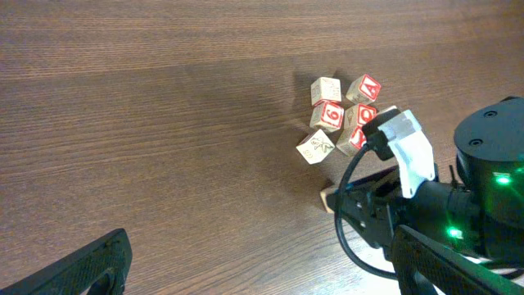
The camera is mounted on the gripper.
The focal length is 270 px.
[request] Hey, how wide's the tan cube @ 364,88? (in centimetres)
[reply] Approx. 3.9 centimetres.
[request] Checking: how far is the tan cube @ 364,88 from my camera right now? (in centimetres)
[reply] Approx. 37.0 centimetres.
